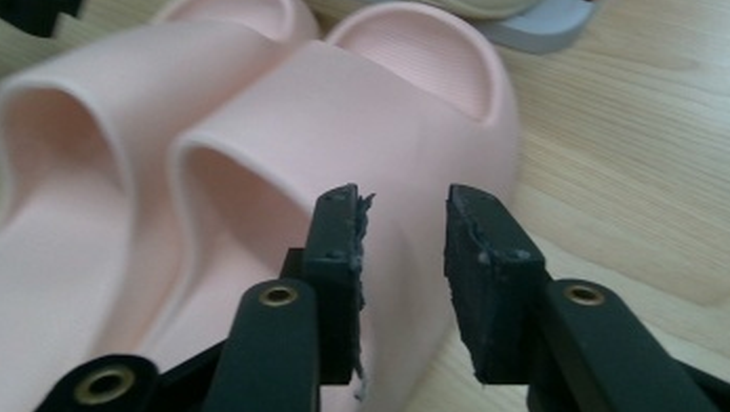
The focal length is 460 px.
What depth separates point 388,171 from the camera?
141 millimetres

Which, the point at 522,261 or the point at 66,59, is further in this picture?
the point at 66,59

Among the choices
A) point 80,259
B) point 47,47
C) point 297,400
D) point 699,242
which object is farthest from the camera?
point 47,47

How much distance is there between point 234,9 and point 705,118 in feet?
0.751

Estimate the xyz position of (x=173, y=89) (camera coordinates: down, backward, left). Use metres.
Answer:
(-0.046, -0.179, 0.075)

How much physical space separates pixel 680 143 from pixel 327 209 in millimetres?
174

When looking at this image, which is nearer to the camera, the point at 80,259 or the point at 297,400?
the point at 297,400

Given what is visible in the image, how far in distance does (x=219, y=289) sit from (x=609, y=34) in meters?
0.221

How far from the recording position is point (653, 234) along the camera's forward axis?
0.578ft

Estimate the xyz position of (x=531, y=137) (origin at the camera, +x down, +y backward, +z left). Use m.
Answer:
(-0.031, -0.207, -0.076)

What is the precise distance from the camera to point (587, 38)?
22.6 centimetres

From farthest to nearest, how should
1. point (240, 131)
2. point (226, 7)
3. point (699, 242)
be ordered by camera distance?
point (226, 7), point (699, 242), point (240, 131)

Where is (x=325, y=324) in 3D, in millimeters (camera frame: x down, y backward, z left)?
(20, -79, 7)

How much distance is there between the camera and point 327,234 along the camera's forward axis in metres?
0.084

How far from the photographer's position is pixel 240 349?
0.199ft

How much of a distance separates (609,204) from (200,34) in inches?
7.38

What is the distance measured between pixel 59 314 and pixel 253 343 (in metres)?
0.195

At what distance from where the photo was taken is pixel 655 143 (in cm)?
19.3

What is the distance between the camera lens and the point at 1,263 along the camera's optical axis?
0.223 meters

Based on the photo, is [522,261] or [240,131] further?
[240,131]

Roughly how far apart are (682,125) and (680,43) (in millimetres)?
49

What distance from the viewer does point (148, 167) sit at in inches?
6.87

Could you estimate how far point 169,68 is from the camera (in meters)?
0.181
